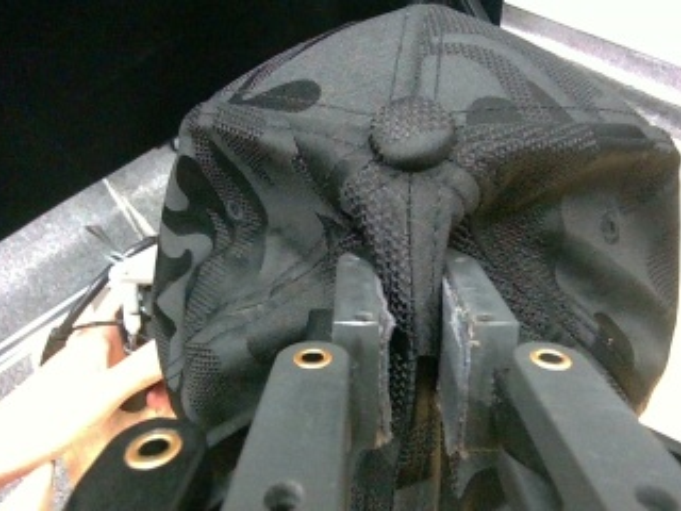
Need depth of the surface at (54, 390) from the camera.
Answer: 0.30m.
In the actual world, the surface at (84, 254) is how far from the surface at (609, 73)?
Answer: ~1.64m
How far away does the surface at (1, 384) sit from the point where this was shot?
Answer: 1.17m.
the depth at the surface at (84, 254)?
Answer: Approximately 1.38m.
